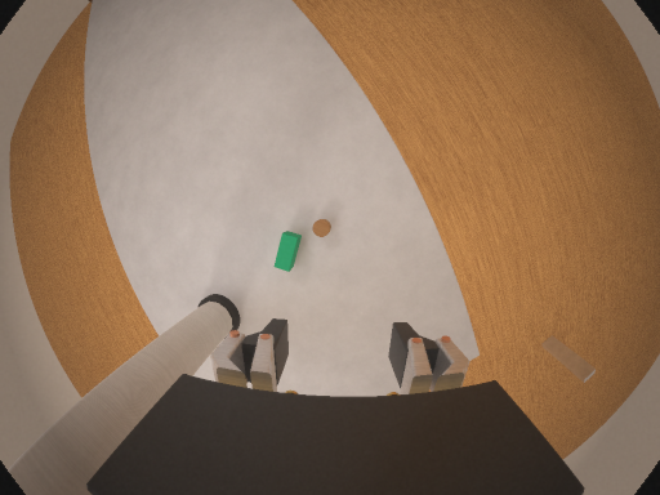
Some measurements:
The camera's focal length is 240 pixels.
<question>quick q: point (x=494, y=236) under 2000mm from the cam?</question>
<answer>Yes.</answer>
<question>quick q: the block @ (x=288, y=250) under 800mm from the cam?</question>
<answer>Yes.</answer>
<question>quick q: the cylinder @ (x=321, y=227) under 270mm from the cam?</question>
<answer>No.</answer>
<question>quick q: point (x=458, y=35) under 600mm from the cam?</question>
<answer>No.</answer>
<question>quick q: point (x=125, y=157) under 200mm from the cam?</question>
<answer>No.</answer>
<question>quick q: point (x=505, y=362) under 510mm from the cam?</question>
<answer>No.</answer>
